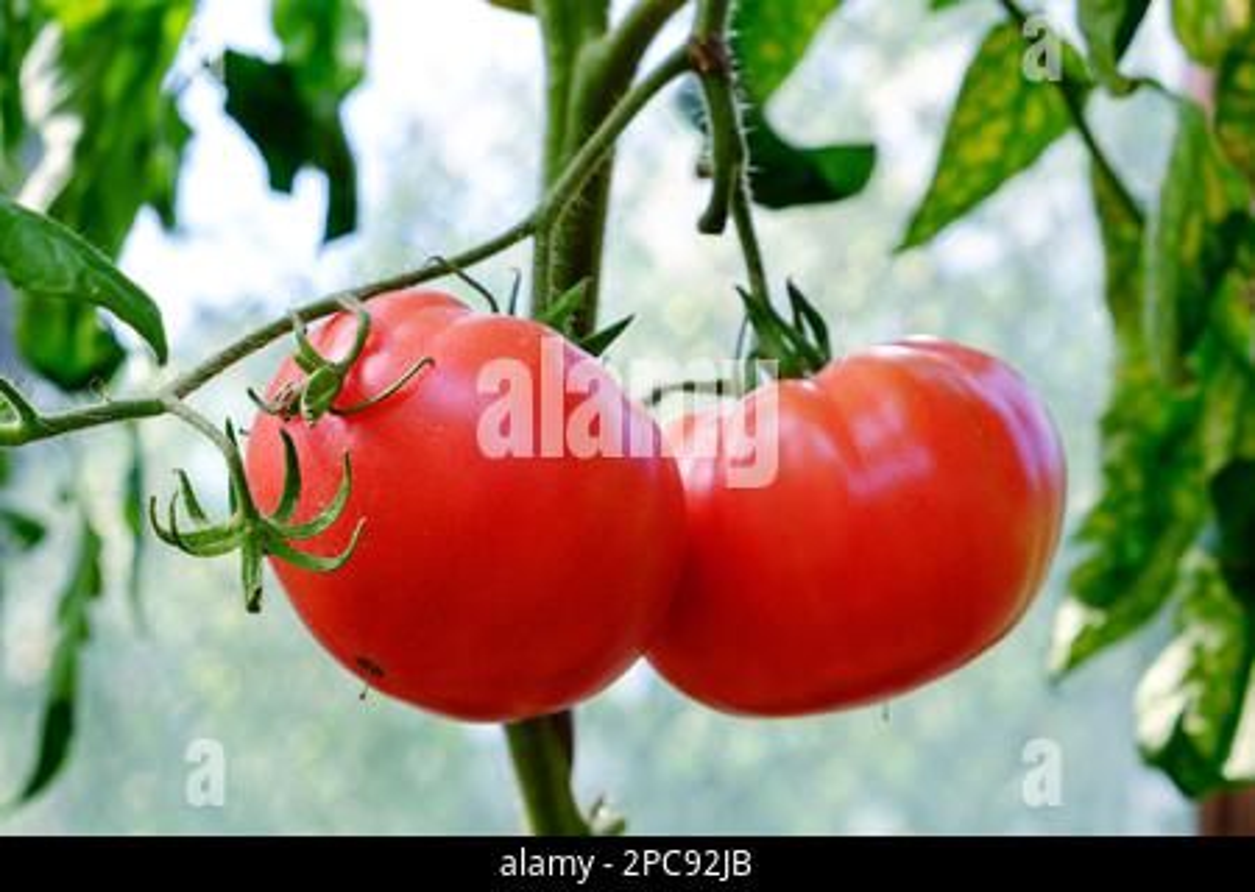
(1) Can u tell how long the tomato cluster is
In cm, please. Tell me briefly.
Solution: 15.2 cm end to end.
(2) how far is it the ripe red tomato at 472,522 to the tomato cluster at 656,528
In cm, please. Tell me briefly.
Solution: Roughly 3.8 cm.
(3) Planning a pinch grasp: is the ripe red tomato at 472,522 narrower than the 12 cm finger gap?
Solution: yes
